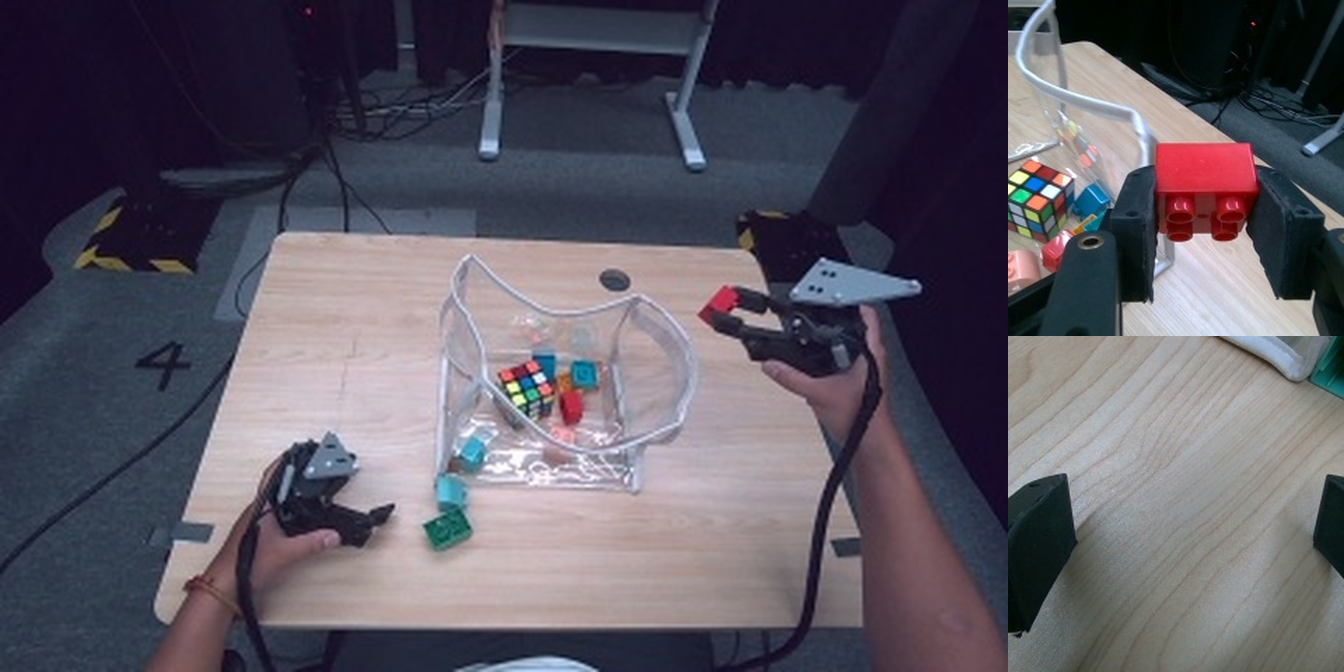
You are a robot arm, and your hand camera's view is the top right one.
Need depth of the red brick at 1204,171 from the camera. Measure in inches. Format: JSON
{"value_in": 3.6}

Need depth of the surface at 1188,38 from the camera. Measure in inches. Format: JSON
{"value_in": 65.6}

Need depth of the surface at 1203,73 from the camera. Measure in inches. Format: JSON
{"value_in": 69.5}

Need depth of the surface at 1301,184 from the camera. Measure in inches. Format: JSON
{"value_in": 59.0}

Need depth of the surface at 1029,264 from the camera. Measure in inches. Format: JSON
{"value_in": 11.5}

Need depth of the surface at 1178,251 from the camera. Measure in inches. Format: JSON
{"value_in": 13.9}

